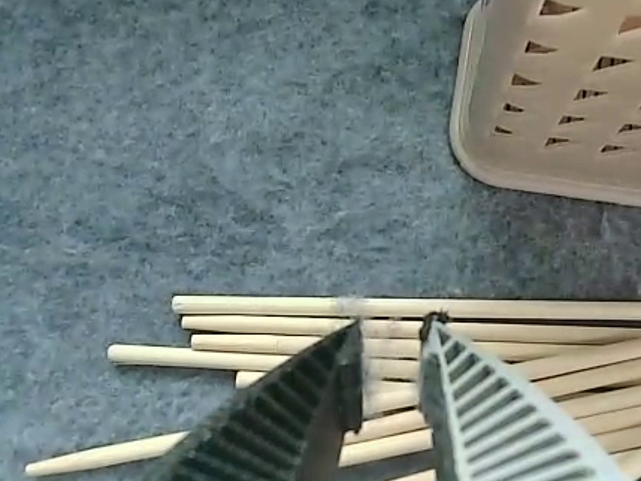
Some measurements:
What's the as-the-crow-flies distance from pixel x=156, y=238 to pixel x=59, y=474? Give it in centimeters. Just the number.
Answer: 7.6
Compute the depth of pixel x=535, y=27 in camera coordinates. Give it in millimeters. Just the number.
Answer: 135
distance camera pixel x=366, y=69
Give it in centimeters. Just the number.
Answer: 23.4
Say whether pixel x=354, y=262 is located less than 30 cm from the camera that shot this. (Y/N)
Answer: Y
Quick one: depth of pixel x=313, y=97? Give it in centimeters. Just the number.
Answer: 23.3
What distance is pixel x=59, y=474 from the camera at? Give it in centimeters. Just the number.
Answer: 20.7
